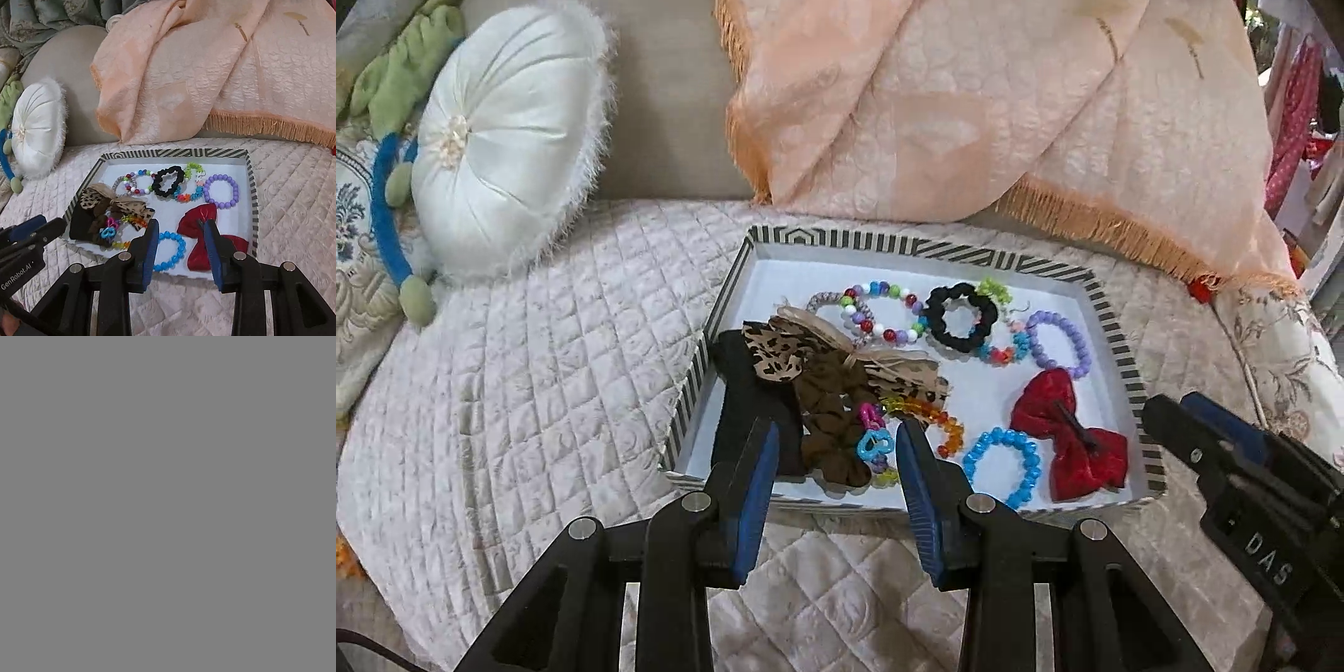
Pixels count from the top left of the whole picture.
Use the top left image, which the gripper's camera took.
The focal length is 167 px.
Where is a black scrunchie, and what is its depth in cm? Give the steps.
Location: (158, 182)
Edges: (152, 189), (184, 174)
Size in pixels = sqrt((184 - 152)^2 + (189 - 174)^2) = 35 px
True size ≈ 6.3 cm
Depth = focal length * true size / size in pixels = 167 * 6.3 / 35 = 30.1 cm
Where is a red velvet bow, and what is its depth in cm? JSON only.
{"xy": [193, 220], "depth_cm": 23.4}
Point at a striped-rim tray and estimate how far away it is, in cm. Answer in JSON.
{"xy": [178, 152], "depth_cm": 32.9}
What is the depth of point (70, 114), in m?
0.48
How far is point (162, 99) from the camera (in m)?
0.36
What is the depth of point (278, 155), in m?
0.32
